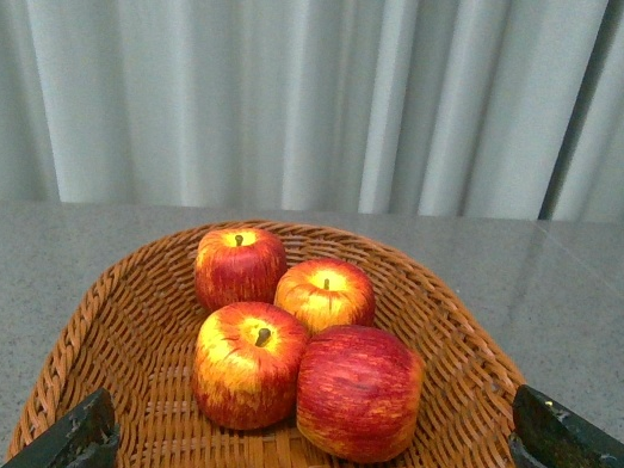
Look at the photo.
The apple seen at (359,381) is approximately 6.0 centimetres in width.
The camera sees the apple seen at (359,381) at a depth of 22.5 centimetres.
